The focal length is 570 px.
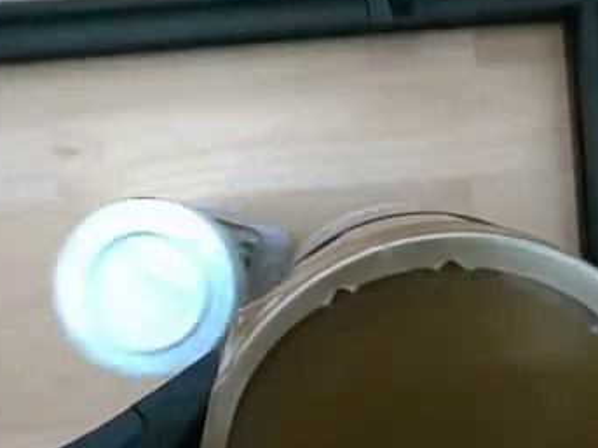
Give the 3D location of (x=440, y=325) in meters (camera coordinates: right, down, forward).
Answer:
(0.017, 0.012, 0.066)

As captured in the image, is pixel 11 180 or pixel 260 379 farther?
pixel 11 180

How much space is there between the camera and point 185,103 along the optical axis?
25.5cm

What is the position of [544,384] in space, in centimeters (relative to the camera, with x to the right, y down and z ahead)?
(3.0, 1.9, 6.4)

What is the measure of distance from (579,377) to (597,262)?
0.185 metres

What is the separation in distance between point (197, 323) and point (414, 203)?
130 millimetres

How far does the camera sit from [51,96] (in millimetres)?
261

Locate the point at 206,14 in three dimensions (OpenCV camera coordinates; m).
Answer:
(-0.037, -0.085, 0.243)

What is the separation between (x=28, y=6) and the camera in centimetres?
24.7

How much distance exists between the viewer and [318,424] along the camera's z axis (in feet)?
0.219

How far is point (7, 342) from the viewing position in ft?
0.848

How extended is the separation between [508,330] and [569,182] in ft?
0.656

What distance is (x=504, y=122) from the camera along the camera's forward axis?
24.2 cm

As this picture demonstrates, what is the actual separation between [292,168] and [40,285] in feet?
0.394

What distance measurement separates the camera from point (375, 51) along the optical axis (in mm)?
248

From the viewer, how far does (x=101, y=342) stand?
148mm

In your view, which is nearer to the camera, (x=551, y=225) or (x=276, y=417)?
(x=276, y=417)

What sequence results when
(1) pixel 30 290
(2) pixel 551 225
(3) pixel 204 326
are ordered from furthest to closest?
1. (1) pixel 30 290
2. (2) pixel 551 225
3. (3) pixel 204 326

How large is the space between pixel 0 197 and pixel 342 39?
0.163 meters

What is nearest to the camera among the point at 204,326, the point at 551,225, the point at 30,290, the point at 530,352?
the point at 530,352

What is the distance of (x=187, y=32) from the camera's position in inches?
9.60

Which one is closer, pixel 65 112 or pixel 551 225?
pixel 551 225

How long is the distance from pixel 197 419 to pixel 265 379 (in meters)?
0.011
